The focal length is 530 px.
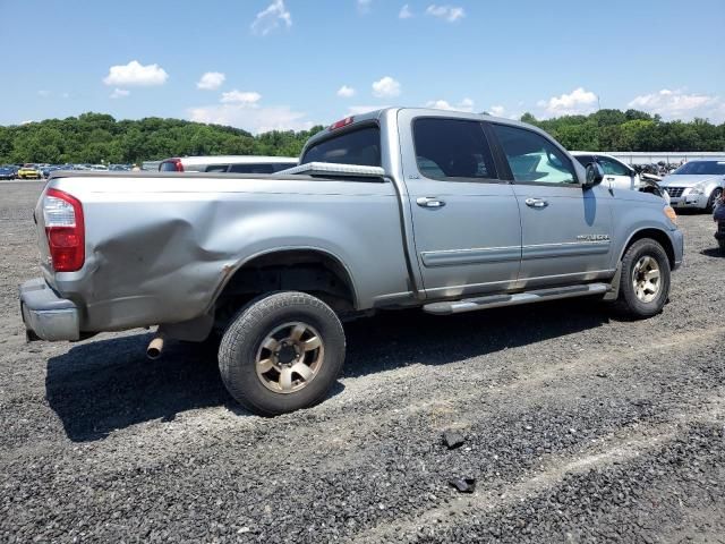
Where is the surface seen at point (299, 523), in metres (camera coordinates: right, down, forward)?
(-0.28, 1.10, 2.32)

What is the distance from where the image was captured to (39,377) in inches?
162

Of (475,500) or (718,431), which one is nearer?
(475,500)

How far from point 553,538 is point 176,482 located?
70.6 inches

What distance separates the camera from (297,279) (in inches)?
148

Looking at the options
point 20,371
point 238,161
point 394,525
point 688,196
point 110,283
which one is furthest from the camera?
point 688,196

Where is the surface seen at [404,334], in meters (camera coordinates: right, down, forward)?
(0.40, 0.60, 5.04)

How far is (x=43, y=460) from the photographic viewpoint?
288 centimetres

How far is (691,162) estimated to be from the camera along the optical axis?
1656 cm

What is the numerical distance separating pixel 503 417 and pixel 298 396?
1.30 meters

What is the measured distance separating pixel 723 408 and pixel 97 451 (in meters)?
3.76

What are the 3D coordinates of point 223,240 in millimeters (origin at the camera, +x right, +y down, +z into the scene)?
(-836, -188, 3182)

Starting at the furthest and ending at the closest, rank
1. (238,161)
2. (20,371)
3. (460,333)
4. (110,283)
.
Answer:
(238,161) → (460,333) → (20,371) → (110,283)

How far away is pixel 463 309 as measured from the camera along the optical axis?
4.04m

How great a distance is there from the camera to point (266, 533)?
2254mm

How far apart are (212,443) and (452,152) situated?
9.38ft

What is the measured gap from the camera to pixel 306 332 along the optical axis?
3.48 m

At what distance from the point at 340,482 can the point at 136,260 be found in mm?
1660

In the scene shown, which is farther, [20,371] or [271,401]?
[20,371]

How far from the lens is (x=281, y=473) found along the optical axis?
272cm

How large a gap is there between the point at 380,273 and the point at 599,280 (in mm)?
2626

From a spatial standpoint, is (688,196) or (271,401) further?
(688,196)

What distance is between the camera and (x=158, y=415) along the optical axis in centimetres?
346
